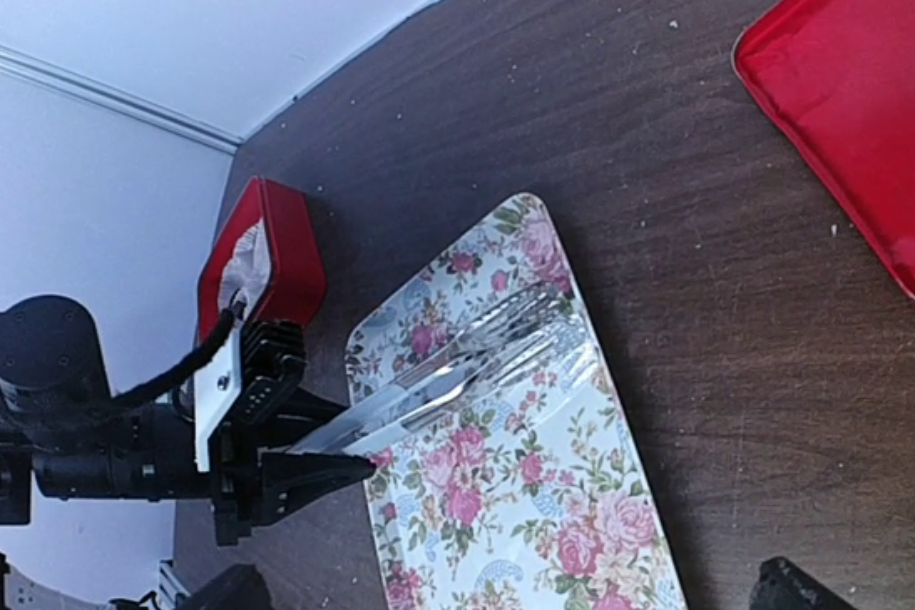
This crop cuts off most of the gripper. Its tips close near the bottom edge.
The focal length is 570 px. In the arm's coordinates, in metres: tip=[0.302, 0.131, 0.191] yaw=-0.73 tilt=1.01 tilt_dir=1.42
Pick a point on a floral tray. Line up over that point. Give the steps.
Floral tray: at (527, 564)
Where the gripper would land: (778, 532)
Offset right in the picture: about -0.142 m
Offset up in the picture: about -0.012 m
Picture right, in the arm's axes = (cos(yaw), sin(yaw)) = (cos(-0.73), sin(-0.73)) = (0.745, -0.667)
Picture up, in the arm's axes = (-sin(yaw), cos(yaw)) = (0.667, 0.745)
Move = offset right * picture right + offset up * picture up = -0.142 * (0.745, -0.667) + (-0.012) * (0.667, 0.745) = (-0.114, 0.086) m
Goal = tip + move = (0.302, 0.131) + (-0.114, 0.086) = (0.188, 0.217) m
Distance to move = sqrt((-0.114)^2 + 0.086^2) = 0.143 m
Lined up already (within 0.02 m)? 0.143 >= 0.02, so no
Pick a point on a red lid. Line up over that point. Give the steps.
Red lid: at (887, 66)
Where the gripper would land: (778, 532)
Offset right in the picture: about 0.106 m
Offset up in the picture: about 0.202 m
Picture right, in the arm's axes = (cos(yaw), sin(yaw)) = (cos(-0.73), sin(-0.73)) = (0.745, -0.667)
Picture up, in the arm's axes = (-sin(yaw), cos(yaw)) = (0.667, 0.745)
Move = offset right * picture right + offset up * picture up = 0.106 * (0.745, -0.667) + 0.202 * (0.667, 0.745) = (0.214, 0.080) m
Goal = tip + move = (0.302, 0.131) + (0.214, 0.080) = (0.516, 0.211) m
Distance to move = sqrt(0.214^2 + 0.080^2) = 0.228 m
Lined up already (within 0.02 m)? 0.228 >= 0.02, so no
